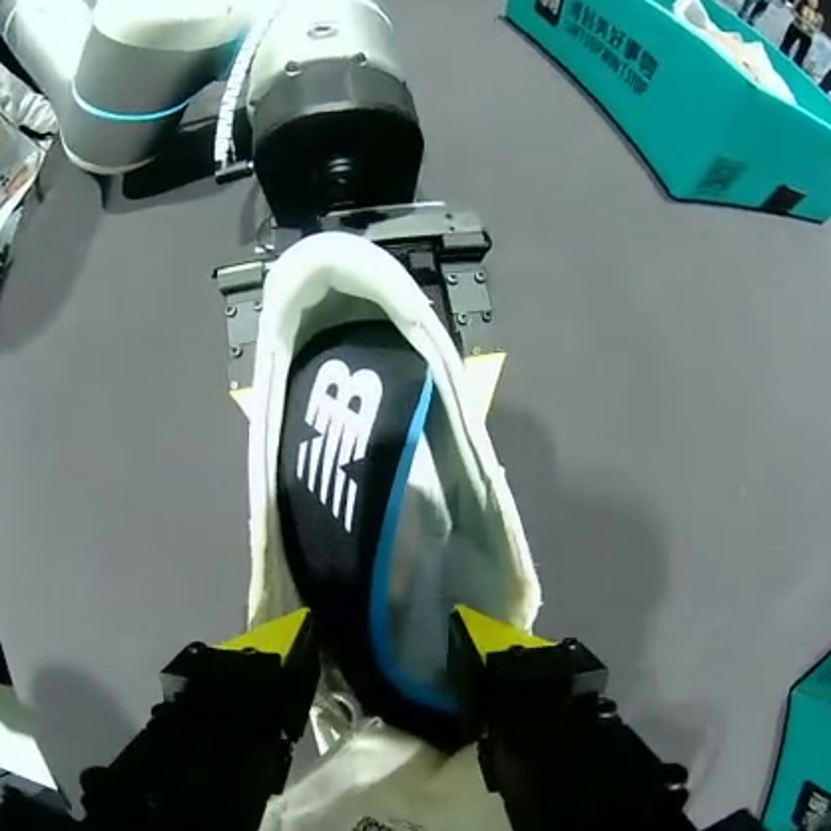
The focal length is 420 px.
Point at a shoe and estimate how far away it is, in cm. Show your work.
Location: (385, 523)
Opposite edges: (250, 491), (509, 488)
Size in pixels = sqrt((509 - 250)^2 + (491 - 488)^2) = 259 px
Actual size ≈ 8.2 cm
Depth = focal length * actual size / size in pixels = 420 * 8.2 / 259 = 13.3 cm
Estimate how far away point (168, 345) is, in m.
0.238
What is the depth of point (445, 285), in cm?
18.7
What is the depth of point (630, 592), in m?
0.196
